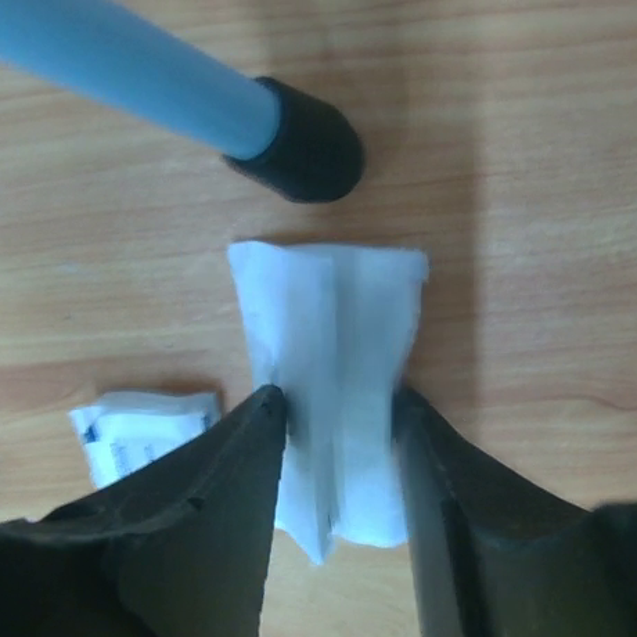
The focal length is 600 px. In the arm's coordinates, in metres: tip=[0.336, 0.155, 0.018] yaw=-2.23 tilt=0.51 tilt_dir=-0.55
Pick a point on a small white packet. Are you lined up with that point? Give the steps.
Small white packet: pixel (135, 425)
Where the gripper would land: (344, 400)
Offset right in the image ≈ -0.051 m
Offset up in the image ≈ -0.003 m
Image right, in the arm's axes = (cos(yaw), sin(yaw)) = (cos(-2.23), sin(-2.23)) = (-0.612, -0.790)
Image up, in the arm's axes = (-sin(yaw), cos(yaw)) = (0.790, -0.612)
Move = offset right × image right + offset up × image up = -0.051 × (-0.612, -0.790) + (-0.003) × (0.790, -0.612) = (0.029, 0.042) m
New position = tip + move = (0.336, 0.155) + (0.029, 0.042) = (0.365, 0.197) m
Length of the move = √(0.029² + 0.042²) = 0.051 m
Lined up (within 0.02 m)? 0.051 ≥ 0.02, so no
